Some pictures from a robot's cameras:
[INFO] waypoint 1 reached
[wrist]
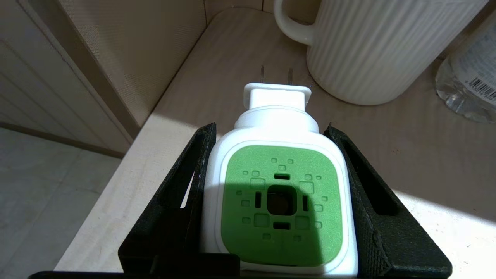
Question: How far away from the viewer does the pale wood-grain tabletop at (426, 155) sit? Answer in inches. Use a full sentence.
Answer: From the lens, the pale wood-grain tabletop at (426, 155) is about 7 inches away.

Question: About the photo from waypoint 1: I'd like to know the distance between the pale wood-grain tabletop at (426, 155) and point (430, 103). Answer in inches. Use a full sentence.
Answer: The direct distance between the pale wood-grain tabletop at (426, 155) and point (430, 103) works out to 2 inches.

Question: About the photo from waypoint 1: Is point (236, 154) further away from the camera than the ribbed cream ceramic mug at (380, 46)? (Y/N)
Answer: N.

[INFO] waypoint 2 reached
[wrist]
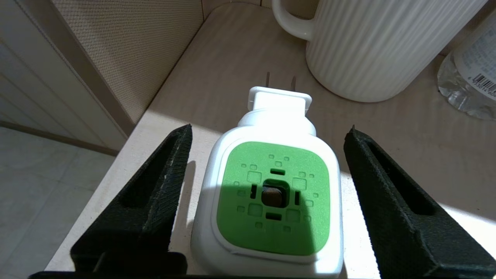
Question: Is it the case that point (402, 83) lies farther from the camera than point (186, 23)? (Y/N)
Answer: N.

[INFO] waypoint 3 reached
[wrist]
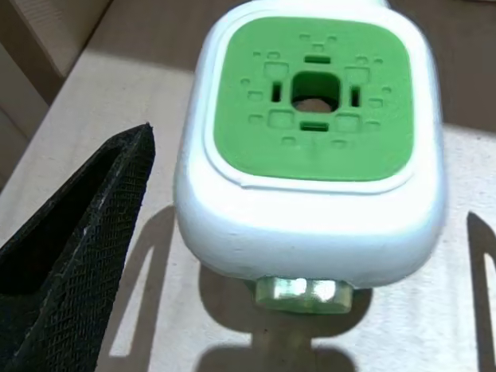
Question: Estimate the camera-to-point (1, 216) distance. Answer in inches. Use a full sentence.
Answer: From where the picture was taken, point (1, 216) is about 7 inches away.

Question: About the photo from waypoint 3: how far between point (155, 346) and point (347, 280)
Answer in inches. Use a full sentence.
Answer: Point (155, 346) and point (347, 280) sit about 3 inches from each other.

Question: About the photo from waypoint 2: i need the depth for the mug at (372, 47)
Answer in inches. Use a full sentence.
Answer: Measured from the camera, the mug at (372, 47) is 6 inches away.

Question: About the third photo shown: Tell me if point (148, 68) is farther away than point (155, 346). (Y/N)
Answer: Y.

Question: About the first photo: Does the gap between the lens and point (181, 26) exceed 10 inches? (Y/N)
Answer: N.

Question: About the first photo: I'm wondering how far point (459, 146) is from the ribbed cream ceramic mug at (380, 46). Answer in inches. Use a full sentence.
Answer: distance from the ribbed cream ceramic mug at (380, 46) to point (459, 146) is roughly 4 inches

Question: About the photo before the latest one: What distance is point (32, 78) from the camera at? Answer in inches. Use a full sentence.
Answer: The camera sees point (32, 78) at a depth of 24 inches.

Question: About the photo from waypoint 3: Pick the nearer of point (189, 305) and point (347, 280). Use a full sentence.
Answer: Comparing point (189, 305) with point (347, 280), the nearer to the camera is point (347, 280).

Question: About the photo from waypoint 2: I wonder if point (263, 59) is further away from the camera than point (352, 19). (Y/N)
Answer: Y.

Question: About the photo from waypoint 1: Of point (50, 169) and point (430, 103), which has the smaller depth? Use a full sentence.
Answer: When point (50, 169) and point (430, 103) are compared by distance to the camera, the closer is point (430, 103).

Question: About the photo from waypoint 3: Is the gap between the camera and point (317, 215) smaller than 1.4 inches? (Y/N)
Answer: N.

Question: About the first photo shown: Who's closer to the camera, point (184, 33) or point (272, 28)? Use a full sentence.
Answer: Between point (184, 33) and point (272, 28), the one that comes first in depth is point (184, 33).

